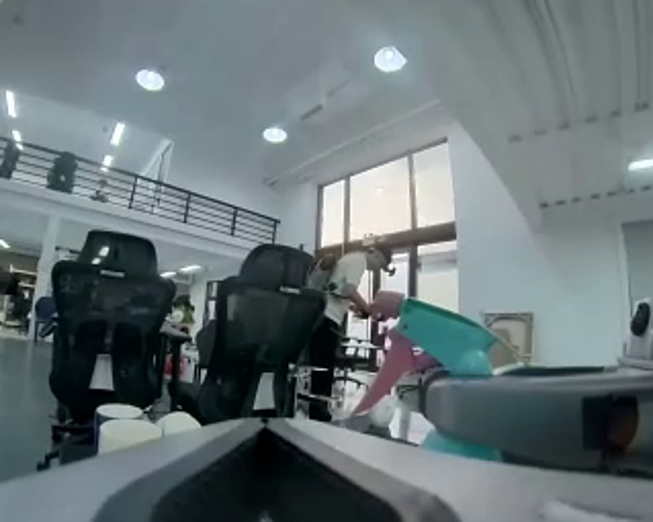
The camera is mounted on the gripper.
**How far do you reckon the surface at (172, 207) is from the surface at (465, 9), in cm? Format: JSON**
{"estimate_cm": 591.7}

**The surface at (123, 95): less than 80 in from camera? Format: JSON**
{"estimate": false}

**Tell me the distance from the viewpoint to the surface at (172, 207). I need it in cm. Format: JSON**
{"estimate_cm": 581.2}

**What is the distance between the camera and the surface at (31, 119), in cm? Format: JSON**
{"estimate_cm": 444.1}

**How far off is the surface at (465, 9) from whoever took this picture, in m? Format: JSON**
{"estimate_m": 1.449}

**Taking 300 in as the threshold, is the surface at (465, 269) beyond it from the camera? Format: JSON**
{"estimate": false}

